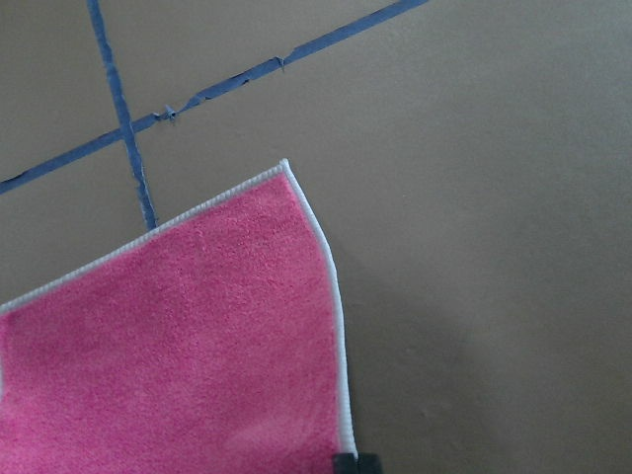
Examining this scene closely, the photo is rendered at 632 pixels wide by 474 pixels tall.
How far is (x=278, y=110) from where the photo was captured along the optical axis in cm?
32.7

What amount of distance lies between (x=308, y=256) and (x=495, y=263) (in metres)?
0.12

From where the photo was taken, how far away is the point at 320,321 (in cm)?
28.0

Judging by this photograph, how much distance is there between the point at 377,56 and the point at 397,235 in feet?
0.43

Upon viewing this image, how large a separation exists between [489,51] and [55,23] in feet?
1.16

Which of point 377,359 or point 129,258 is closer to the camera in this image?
point 377,359

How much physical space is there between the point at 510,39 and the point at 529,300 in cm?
17.5

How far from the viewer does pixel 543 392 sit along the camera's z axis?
25.5cm

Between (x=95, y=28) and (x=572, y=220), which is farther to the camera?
(x=95, y=28)

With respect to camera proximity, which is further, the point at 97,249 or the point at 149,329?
the point at 97,249

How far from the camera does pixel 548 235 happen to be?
0.27m

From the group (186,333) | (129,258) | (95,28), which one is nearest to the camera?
(186,333)

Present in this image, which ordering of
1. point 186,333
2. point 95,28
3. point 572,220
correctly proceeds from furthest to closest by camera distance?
point 95,28 → point 186,333 → point 572,220

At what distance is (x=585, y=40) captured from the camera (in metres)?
0.30

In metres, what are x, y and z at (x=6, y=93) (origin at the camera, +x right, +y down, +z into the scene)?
(-0.260, -0.119, 0.380)

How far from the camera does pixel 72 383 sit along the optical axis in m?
0.30

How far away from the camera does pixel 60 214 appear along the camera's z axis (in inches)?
13.48

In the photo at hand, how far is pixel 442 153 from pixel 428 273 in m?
0.08

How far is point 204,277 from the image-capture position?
306 millimetres

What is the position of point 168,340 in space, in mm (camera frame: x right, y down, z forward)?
(-97, 68, 299)

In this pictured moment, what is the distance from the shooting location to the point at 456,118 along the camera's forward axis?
0.987ft

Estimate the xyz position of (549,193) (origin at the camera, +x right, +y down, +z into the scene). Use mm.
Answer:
(142, -26, 278)

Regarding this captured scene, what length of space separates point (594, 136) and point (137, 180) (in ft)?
1.01
